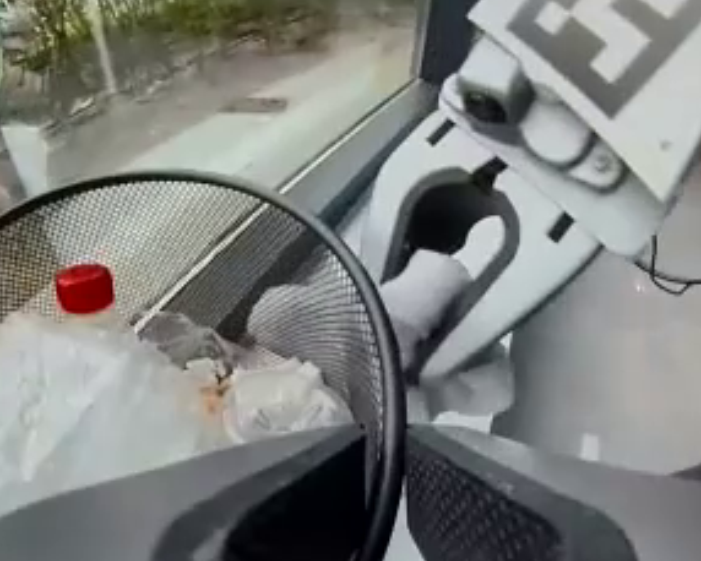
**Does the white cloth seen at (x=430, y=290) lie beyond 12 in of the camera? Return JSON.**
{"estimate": false}

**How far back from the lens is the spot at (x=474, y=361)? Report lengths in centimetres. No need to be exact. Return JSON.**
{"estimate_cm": 15}

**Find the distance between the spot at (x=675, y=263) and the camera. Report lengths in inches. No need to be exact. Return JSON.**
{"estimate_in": 40}

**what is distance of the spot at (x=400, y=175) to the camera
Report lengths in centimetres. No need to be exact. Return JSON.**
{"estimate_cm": 16}

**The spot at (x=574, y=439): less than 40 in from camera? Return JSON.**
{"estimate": true}

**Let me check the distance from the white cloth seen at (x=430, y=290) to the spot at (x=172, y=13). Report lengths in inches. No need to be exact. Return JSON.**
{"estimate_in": 15}

